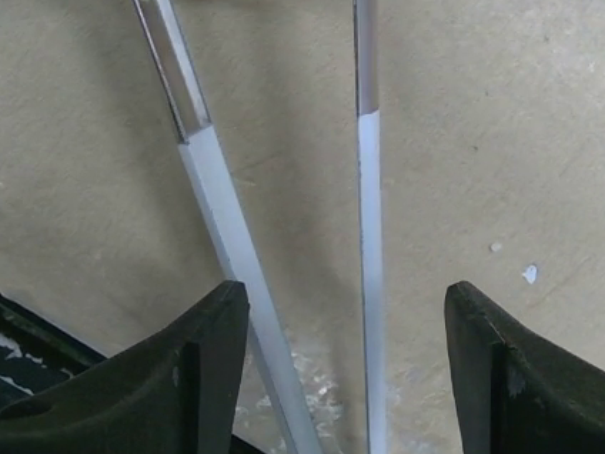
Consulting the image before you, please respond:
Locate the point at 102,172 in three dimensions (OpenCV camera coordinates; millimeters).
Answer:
(-53, -15, 169)

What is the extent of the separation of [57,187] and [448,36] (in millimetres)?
115

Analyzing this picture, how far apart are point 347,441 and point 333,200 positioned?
0.261 ft

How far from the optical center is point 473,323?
4.54 inches

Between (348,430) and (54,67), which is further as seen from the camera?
(348,430)

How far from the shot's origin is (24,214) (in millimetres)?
168

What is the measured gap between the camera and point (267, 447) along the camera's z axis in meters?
0.20

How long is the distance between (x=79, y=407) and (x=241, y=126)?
0.11 m

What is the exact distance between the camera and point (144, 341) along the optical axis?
10.7 cm

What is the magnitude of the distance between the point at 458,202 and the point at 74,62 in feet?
0.37

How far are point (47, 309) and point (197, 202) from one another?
1.99 inches

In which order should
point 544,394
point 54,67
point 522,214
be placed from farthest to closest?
point 522,214 > point 54,67 > point 544,394

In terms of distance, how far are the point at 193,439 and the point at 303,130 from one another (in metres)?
0.10

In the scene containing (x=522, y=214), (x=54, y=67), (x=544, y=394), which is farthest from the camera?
(x=522, y=214)

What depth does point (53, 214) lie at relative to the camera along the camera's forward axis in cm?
16.9

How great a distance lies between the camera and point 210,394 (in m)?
0.11

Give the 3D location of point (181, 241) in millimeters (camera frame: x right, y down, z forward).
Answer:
(-33, 4, 176)

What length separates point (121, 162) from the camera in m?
0.17

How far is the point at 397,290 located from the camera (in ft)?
0.62

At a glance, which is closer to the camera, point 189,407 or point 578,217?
point 189,407

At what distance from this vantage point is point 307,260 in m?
0.18

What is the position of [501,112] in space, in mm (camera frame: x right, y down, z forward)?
(60, -34, 181)

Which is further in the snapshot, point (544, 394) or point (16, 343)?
point (16, 343)
